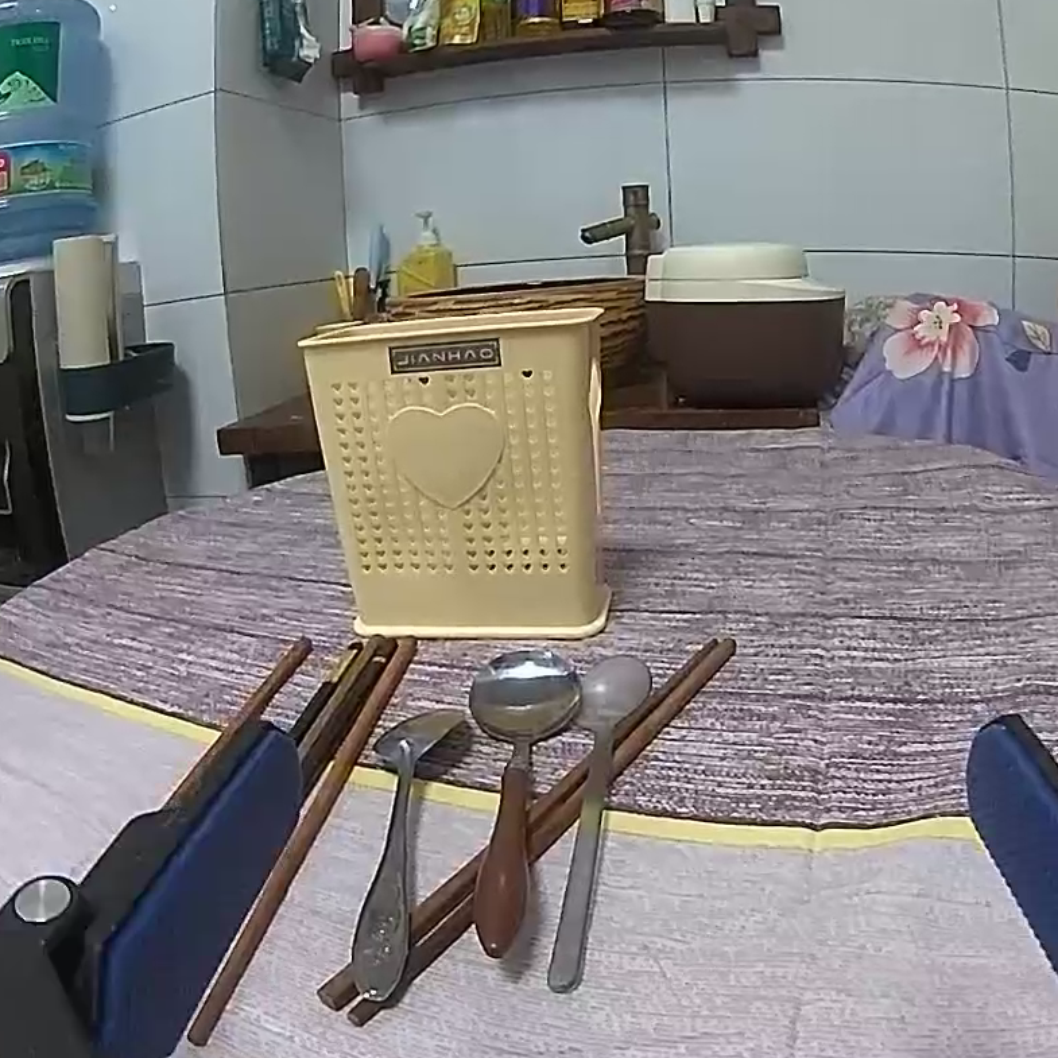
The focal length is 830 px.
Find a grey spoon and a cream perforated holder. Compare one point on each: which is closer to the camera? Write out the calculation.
Grey spoon: at (386, 917), depth ≈ 21.1 cm
Cream perforated holder: at (461, 430), depth ≈ 37.2 cm
Compare the depths: 21.1 < 37.2
Answer: grey spoon
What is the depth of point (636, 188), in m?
1.244
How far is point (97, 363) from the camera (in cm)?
87.6
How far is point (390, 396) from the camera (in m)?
0.370
